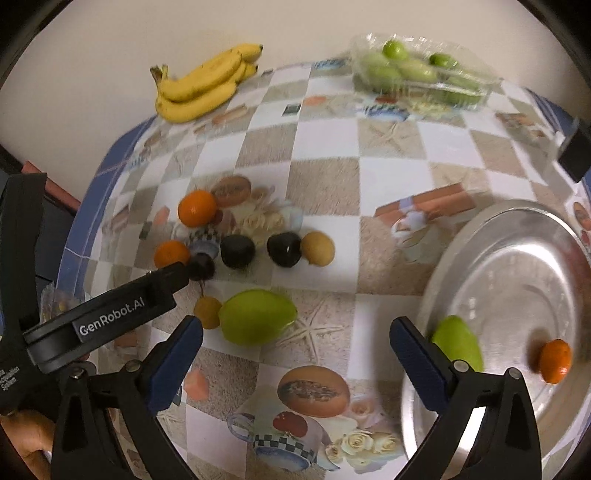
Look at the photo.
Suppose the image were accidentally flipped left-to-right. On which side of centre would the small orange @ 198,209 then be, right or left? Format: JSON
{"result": "right"}
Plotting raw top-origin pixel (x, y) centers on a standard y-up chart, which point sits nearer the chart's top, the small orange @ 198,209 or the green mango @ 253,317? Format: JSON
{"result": "the green mango"}
